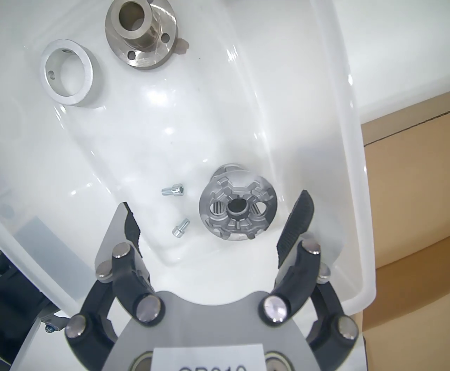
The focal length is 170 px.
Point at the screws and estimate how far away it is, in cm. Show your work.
Pixel: (173, 190)
Edge pixels: (161, 190), (183, 190)
Apparent span = 183 - 161 = 22 px
Physical span ≈ 2.4 cm
Depth = focal length * physical span / apparent span = 170 * 2.4 / 22 = 18.5 cm
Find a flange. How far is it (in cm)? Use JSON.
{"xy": [140, 33], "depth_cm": 11.5}
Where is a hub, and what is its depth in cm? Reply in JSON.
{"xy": [238, 206], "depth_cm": 11.1}
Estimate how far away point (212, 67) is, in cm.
14.3
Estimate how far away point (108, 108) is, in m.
0.154
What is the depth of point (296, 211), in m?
0.096
